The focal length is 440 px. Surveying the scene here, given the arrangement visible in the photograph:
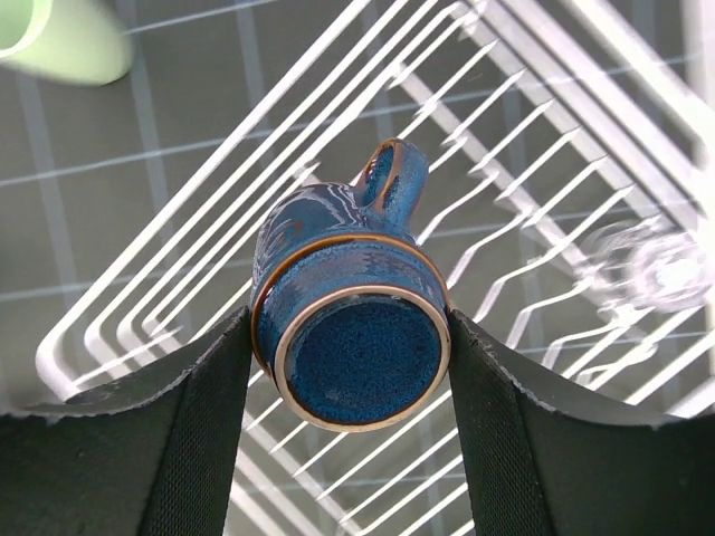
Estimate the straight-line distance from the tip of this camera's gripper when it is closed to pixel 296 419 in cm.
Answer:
28.7

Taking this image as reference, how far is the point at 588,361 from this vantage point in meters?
0.36

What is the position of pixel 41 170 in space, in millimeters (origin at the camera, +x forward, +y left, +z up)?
(409, 300, 92)

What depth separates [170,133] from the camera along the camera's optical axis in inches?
15.35

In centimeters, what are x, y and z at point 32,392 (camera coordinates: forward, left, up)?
(43.4, 32.7, -12.5)

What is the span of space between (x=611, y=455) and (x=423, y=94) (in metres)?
0.35

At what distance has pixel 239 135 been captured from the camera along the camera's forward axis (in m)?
0.38

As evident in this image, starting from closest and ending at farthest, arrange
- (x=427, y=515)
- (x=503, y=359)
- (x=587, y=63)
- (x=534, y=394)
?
1. (x=534, y=394)
2. (x=503, y=359)
3. (x=587, y=63)
4. (x=427, y=515)

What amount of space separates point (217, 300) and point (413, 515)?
26.7 centimetres

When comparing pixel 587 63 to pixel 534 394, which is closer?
pixel 534 394

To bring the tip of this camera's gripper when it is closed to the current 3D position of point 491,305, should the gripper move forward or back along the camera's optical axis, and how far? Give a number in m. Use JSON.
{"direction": "forward", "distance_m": 0.220}

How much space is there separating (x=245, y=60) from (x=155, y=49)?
84 millimetres

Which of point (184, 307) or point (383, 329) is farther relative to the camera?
point (184, 307)

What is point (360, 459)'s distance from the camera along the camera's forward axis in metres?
0.40

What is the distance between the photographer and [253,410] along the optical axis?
1.334ft

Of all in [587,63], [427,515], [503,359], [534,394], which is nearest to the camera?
[534,394]

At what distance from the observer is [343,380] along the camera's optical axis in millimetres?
125

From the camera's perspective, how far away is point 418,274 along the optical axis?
0.415 ft

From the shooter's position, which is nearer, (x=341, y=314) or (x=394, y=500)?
(x=341, y=314)

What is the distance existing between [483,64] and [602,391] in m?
0.29

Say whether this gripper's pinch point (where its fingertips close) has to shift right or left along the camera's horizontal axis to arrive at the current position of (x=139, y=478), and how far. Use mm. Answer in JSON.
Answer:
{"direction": "left", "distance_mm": 33}

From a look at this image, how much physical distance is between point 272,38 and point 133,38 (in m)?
0.13

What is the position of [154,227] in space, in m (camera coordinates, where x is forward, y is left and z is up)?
(0.400, 0.188, 0.037)

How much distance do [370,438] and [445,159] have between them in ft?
0.83

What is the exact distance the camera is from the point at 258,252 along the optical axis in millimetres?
154

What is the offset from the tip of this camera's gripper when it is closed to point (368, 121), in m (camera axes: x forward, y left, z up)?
(0.217, -0.010, 0.141)

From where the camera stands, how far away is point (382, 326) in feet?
0.39
